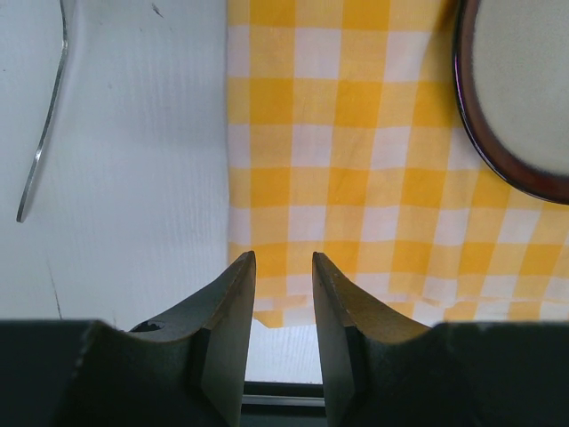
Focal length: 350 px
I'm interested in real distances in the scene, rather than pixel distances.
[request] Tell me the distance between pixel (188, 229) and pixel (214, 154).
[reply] 6 centimetres
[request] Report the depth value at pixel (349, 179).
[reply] 22 centimetres
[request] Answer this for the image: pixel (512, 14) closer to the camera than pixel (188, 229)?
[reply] Yes
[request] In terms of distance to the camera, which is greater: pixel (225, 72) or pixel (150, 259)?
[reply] Pixel (150, 259)
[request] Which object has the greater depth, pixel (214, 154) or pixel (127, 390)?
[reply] Pixel (214, 154)
